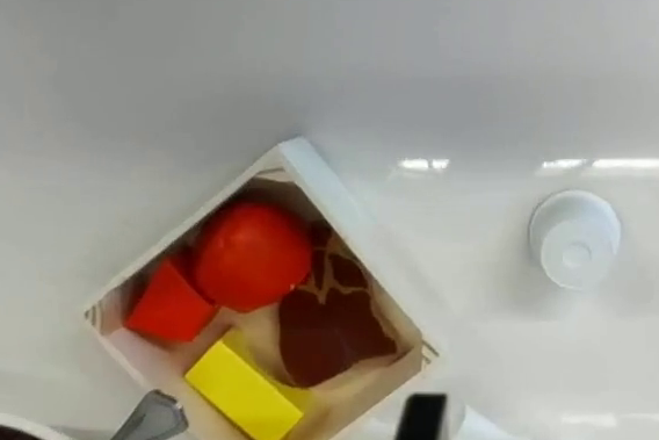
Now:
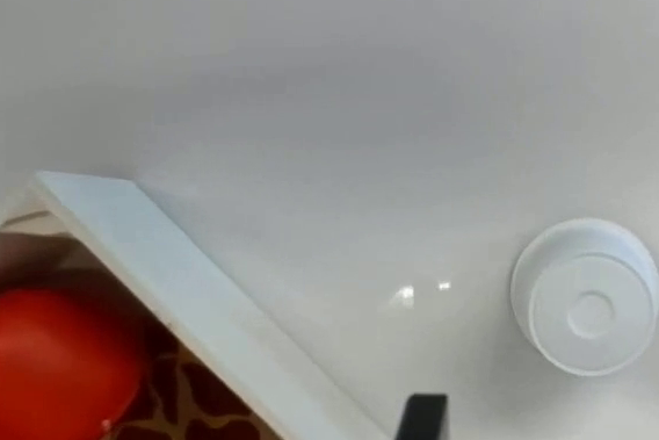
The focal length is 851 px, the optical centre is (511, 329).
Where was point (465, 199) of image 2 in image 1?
[508, 169]
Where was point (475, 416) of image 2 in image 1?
[497, 301]
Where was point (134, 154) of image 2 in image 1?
[306, 120]
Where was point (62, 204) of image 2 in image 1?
[291, 165]
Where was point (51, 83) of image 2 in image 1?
[259, 70]
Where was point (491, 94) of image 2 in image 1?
[531, 106]
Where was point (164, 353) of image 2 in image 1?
[318, 246]
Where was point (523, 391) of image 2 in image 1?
[530, 290]
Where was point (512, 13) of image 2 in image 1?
[549, 57]
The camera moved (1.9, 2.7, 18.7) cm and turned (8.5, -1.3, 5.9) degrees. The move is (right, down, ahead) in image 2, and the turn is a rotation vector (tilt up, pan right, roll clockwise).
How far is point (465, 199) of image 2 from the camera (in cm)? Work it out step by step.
In image 1: (508, 169)
Lens distortion: small
Corrected for the turn = (508, 169) rotated by (-8.5, 1.3, -5.9) degrees = (517, 297)
Shift in y = 297 - 199 = 98 px
Pixels from centre = 297 - 329 = -32 px
Depth = (focal length * move down - pixels from centre * move ahead) / shift = (851 * 2.7 - (-32) * 18.7) / 98 = (2297.7 - (-598.4)) / 98 = 2896.1 / 98 = 29.6 cm
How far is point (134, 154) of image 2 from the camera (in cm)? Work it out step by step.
In image 1: (306, 120)
Lens distortion: small
Corrected for the turn = (306, 120) rotated by (-8.5, 1.3, -5.9) degrees = (317, 271)
Shift in x = 317 - 134 = 183 px
Pixels from centre = 317 - 511 = -194 px
Depth = (focal length * move right - pixels from centre * move ahead) / shift = (851 * 1.9 - (-194) * 18.7) / 183 = (1616.9 - (-3627.8)) / 183 = 5244.7 / 183 = 28.7 cm
